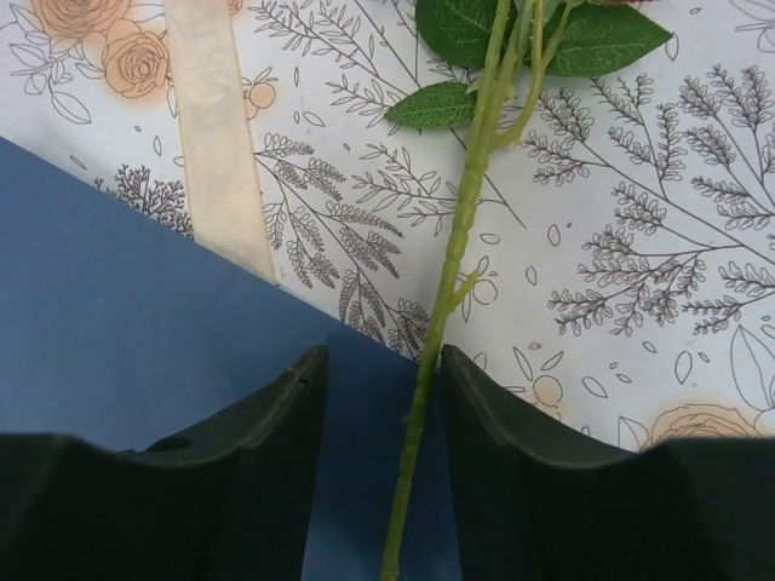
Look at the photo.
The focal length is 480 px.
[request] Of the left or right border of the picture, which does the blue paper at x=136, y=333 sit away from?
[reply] right
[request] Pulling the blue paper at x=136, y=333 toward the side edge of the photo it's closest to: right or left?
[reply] left
